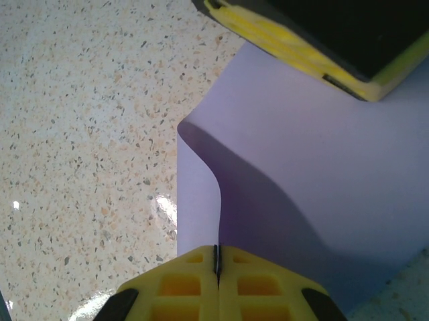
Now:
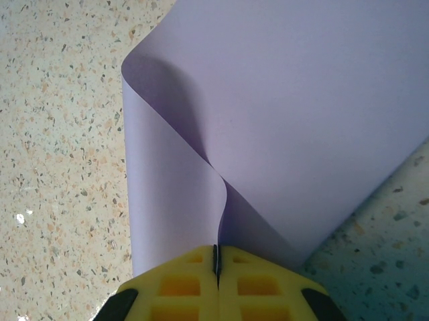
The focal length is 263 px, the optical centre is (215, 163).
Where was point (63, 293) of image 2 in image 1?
[109, 277]
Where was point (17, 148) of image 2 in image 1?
[79, 132]
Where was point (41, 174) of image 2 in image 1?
[101, 160]
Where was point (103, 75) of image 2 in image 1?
[183, 74]
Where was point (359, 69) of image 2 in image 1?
out of view
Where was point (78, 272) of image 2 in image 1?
[130, 258]
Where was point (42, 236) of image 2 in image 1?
[94, 219]
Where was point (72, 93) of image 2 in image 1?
[146, 86]
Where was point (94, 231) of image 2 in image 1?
[153, 220]
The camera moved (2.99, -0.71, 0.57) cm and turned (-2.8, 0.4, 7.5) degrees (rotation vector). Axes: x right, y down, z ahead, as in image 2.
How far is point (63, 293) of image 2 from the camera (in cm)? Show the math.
In image 1: (109, 277)
Lens distortion: small
Corrected for the turn = (109, 277) rotated by (2.8, -0.4, -7.5) degrees = (124, 275)
Shift in x = 124 - 63 = 61 px
Pixels from centre = 124 - 215 = -91 px
Depth = (focal length · move right - pixels from centre · move ahead) / shift = (263 · 2.99 - (-91) · 0.57) / 61 = (786.37 - (-51.87)) / 61 = 838.24 / 61 = 13.7 cm
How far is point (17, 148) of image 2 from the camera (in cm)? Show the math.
In image 1: (79, 132)
Lens distortion: small
Corrected for the turn = (79, 132) rotated by (2.8, -0.4, -7.5) degrees = (72, 137)
Shift in x = 72 - 17 = 55 px
Pixels from centre = 72 - 215 = -143 px
Depth = (focal length · move right - pixels from centre · move ahead) / shift = (263 · 2.99 - (-143) · 0.57) / 55 = (786.37 - (-81.51)) / 55 = 867.88 / 55 = 15.8 cm
